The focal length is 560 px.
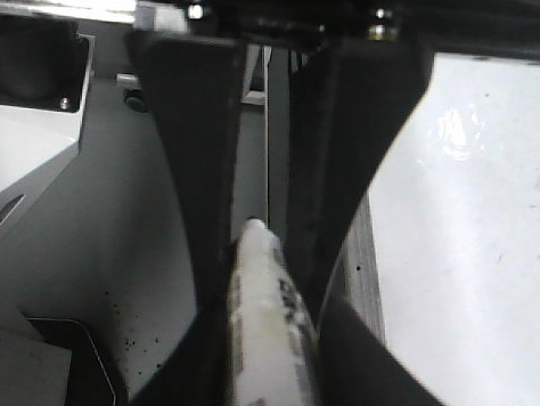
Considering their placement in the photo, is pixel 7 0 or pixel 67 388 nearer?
pixel 7 0

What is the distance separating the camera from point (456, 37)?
11.5cm

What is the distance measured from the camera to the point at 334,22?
0.364 ft

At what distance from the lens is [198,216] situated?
11.8cm

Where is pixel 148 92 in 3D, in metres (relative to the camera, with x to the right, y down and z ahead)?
(-0.023, -0.021, 0.106)

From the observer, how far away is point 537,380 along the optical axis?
10.07 inches

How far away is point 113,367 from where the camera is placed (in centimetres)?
105.1

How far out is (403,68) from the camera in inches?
4.42

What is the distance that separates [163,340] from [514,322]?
91.1cm

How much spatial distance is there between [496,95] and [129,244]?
3.152ft

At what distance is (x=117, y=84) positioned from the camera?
1.332 meters

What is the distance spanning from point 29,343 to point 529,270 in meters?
0.693

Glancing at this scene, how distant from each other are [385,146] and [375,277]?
21.2 centimetres

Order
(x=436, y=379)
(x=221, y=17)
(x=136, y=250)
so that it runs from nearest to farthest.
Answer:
(x=221, y=17), (x=436, y=379), (x=136, y=250)

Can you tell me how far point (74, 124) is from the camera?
0.429 metres

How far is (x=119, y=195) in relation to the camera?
3.996 feet

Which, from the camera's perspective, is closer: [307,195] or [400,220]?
[307,195]

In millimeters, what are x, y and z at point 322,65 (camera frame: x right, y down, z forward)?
(11, -28, 114)

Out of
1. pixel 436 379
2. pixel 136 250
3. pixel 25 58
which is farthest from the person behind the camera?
pixel 136 250

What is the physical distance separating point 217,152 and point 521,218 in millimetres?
225

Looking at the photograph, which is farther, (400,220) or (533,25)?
(400,220)

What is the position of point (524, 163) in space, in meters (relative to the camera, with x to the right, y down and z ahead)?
(0.136, -0.021, 0.298)

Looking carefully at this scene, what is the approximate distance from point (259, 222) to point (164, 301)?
1.044m
